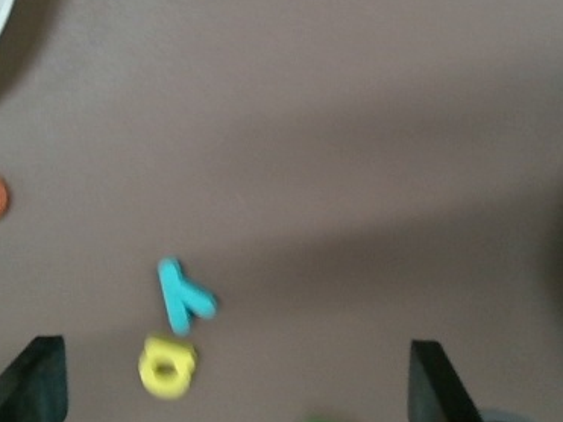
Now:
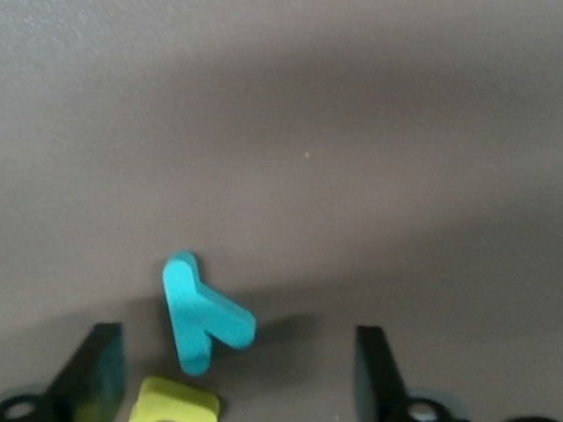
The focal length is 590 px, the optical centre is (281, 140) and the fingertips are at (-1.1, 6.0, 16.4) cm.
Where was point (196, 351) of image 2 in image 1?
[180, 319]
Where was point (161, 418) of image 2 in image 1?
[160, 361]
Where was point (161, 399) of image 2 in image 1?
[159, 349]
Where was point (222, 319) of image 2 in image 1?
[195, 300]
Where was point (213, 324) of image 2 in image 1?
[190, 303]
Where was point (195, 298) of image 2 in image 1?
[178, 286]
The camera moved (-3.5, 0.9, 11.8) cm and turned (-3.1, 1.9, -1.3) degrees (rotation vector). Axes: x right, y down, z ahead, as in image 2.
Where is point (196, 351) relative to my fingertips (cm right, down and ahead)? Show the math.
Match in image 1: (180, 319)
Lens distortion: small
Corrected for the turn = (180, 319) rotated by (3.1, -1.9, 1.3) degrees = (158, 283)
Parallax in y = 283 - 351 = -68 px
Pixels from centre = 283 - 140 = 143 px
Depth = (focal length * move down - pixels from centre * move ahead) / parallax = (590 * 0.9 - 143 * 11.8) / (-68) = (531 - 1687.4) / (-68) = -1156.4 / (-68) = 17.0 cm
Right of the camera = (x - centre x) * depth / focal length = (196 - 281) * 17.0 / 590 = -2.4 cm
Down from the camera = (y - centre y) * depth / focal length = (351 - 140) * 17.0 / 590 = 6.1 cm
Offset = (right, down, depth) - fingertips = (-2.4, 6.1, 17.0) - (-1.1, 6.0, 16.4) = (-1.3, 0.1, 0.6) cm
Between the fingers? maybe
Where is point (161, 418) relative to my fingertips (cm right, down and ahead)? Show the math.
Match in image 1: (160, 361)
Lens distortion: small
Corrected for the turn = (160, 361) rotated by (3.1, -1.9, 1.3) degrees = (137, 324)
Parallax in y = 324 - 418 = -94 px
Pixels from centre = 324 - 140 = 184 px
Depth = (focal length * move down - pixels from centre * move ahead) / parallax = (590 * 0.9 - 184 * 11.8) / (-94) = (531 - 2171.2) / (-94) = -1640.2 / (-94) = 17.4 cm
Right of the camera = (x - centre x) * depth / focal length = (161 - 281) * 17.4 / 590 = -3.5 cm
Down from the camera = (y - centre y) * depth / focal length = (418 - 140) * 17.4 / 590 = 8.2 cm
Offset = (right, down, depth) - fingertips = (-3.5, 8.2, 17.4) - (-1.1, 6.0, 16.4) = (-2.4, 2.2, 1.0) cm
Between the fingers? no
